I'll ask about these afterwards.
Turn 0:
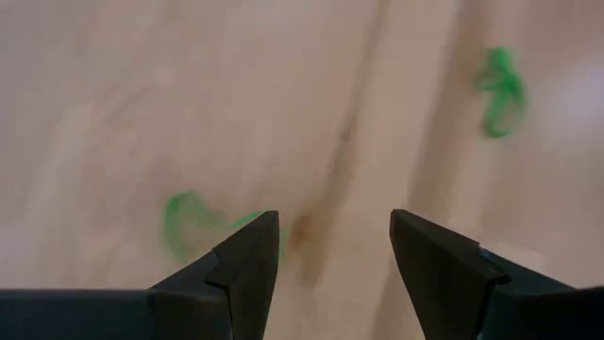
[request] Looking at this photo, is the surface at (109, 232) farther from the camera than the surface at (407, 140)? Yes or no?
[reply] no
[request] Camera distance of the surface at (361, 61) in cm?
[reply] about 17.6 centimeters
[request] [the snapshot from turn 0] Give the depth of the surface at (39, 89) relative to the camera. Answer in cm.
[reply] about 15.1 centimeters
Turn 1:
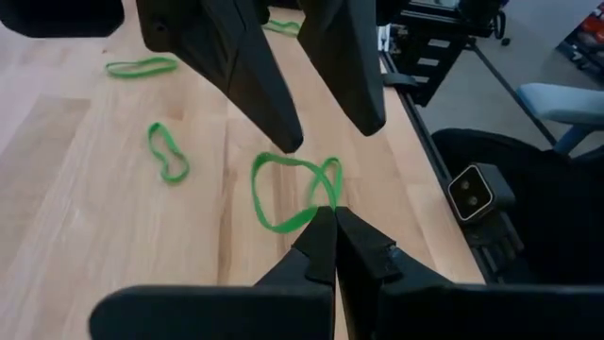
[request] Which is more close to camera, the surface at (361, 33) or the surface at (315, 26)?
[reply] the surface at (361, 33)
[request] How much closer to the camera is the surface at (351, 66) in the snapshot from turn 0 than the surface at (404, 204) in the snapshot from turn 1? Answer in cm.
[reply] 13.4 centimeters
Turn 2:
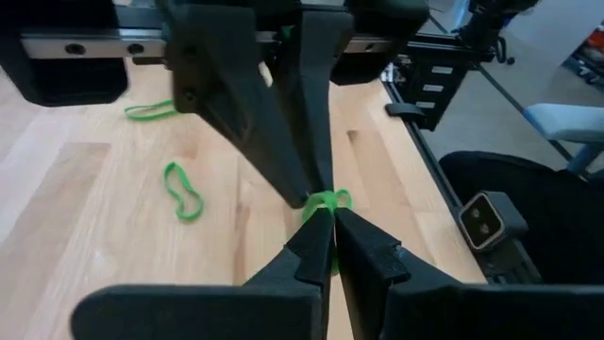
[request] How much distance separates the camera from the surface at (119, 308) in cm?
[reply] about 3.5 centimeters
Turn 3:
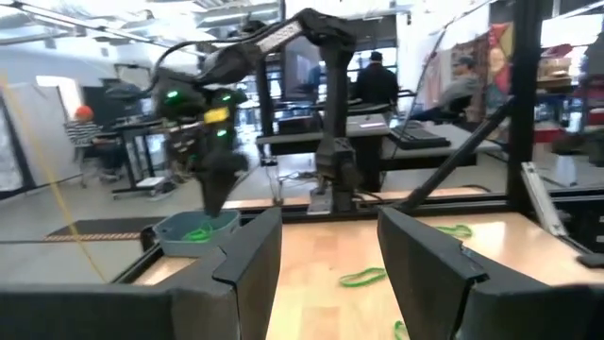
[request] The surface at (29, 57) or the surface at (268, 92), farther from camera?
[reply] the surface at (29, 57)
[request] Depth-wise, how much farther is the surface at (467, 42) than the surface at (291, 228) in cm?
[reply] about 333.8 centimeters
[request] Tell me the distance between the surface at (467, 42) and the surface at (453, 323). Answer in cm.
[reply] about 481.0 centimeters
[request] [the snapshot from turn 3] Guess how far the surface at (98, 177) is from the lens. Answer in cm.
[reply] about 492.7 centimeters
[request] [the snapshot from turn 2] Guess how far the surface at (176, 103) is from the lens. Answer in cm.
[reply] about 13.8 centimeters
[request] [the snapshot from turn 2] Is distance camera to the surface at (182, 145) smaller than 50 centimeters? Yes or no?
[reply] yes
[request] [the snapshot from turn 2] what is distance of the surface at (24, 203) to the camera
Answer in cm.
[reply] about 27.6 centimeters
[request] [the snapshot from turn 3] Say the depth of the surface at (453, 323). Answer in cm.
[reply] about 6.5 centimeters
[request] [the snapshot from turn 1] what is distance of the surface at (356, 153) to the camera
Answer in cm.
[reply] about 34.3 centimeters
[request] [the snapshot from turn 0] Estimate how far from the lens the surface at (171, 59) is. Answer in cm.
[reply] about 16.1 centimeters
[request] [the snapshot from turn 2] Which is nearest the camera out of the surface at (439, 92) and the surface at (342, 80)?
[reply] the surface at (342, 80)
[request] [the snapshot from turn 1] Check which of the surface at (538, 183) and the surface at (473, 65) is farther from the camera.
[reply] the surface at (473, 65)
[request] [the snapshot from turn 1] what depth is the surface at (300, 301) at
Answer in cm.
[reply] about 3.5 centimeters
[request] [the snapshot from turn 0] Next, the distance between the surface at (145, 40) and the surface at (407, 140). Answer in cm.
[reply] about 15.4 centimeters
